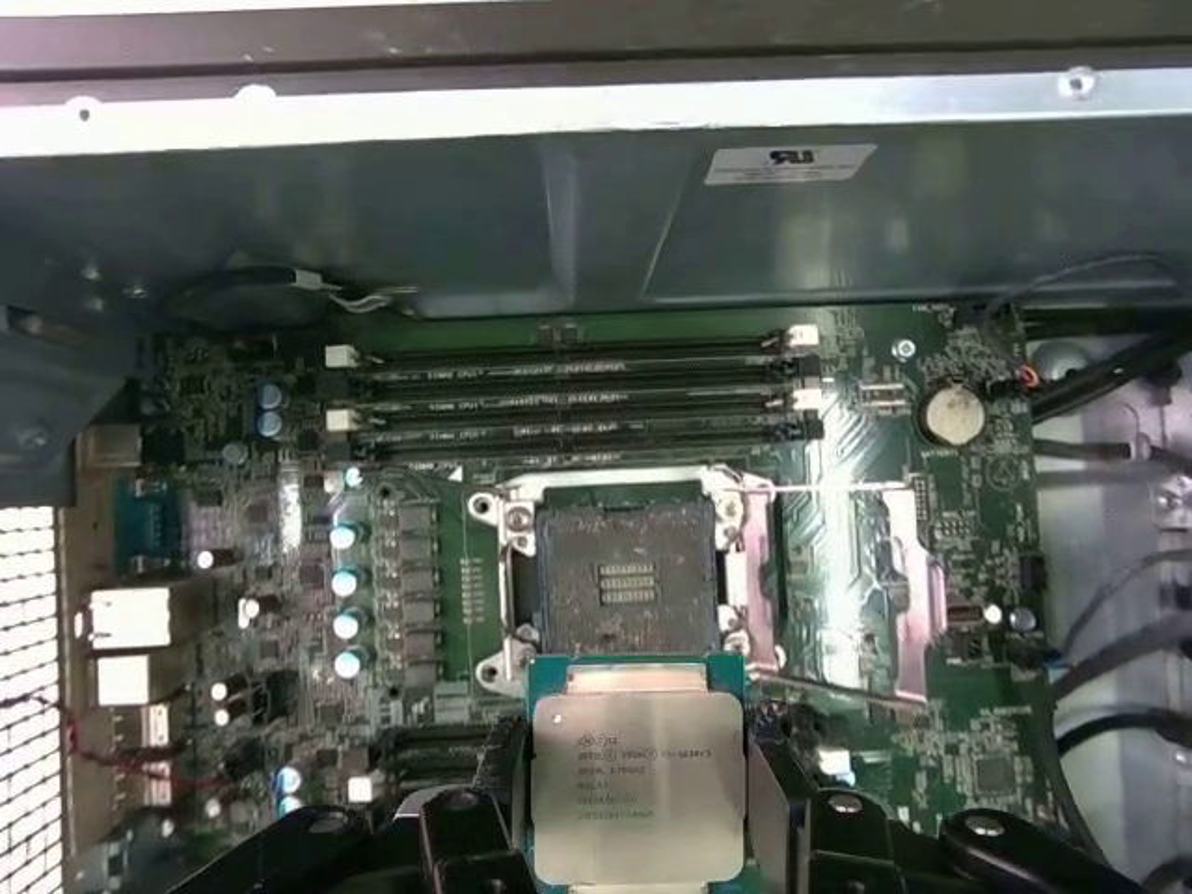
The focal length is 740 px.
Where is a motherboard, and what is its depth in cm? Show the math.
Location: (379, 511)
Edges: (113, 588), (1040, 561)
Span in pixels = sqrt((1040 - 113)**2 + (588 - 561)**2) = 927 px
Actual span ~ 29.7 cm
Depth = focal length * actual span / span in pixels = 740 * 29.7 / 927 = 23.7 cm
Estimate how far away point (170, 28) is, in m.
0.099
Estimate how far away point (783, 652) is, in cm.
24.9
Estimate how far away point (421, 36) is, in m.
0.099
